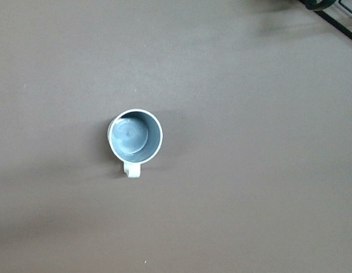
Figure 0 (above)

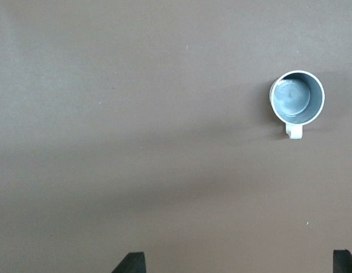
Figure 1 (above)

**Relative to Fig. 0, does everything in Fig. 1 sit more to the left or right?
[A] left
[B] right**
[B]

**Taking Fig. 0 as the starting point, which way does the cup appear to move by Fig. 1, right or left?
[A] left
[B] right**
[B]

